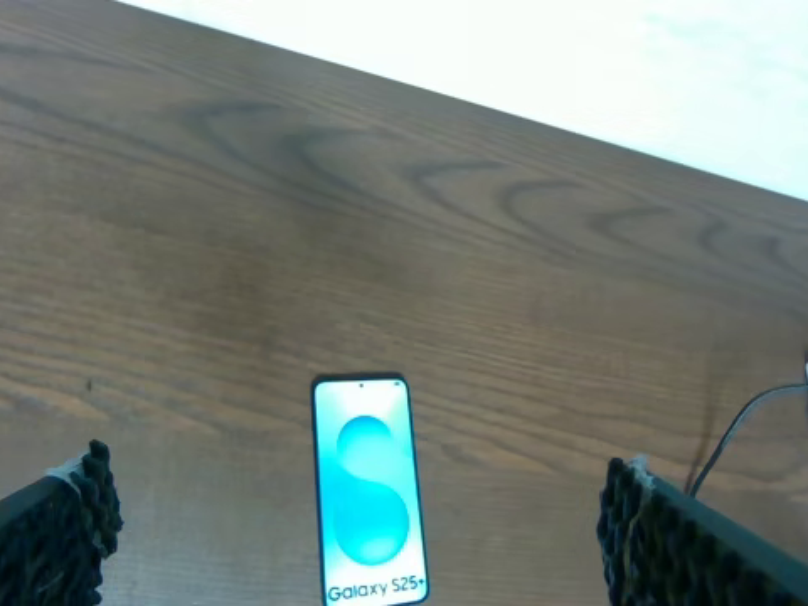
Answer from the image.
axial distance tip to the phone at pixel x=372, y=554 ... 0.192 m
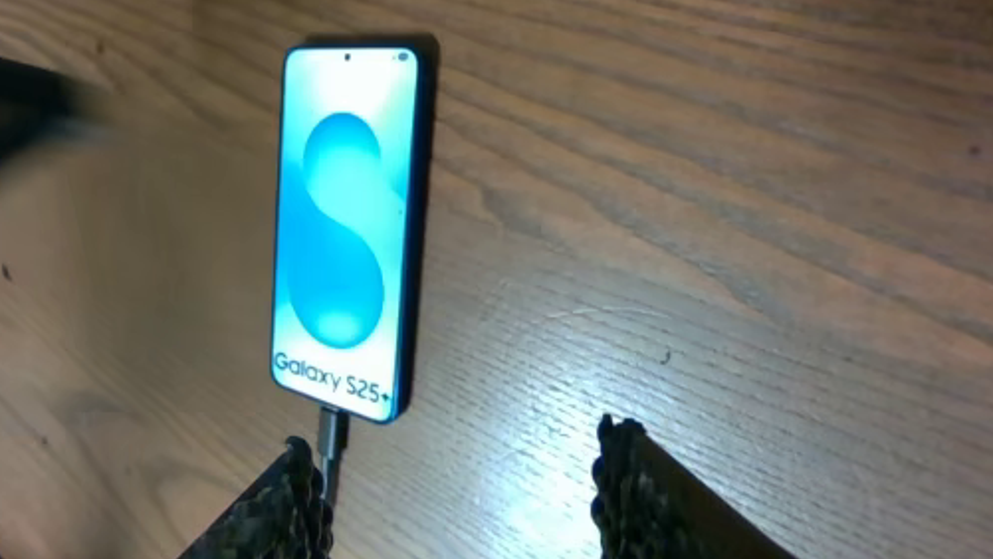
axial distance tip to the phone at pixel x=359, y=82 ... 0.197 m
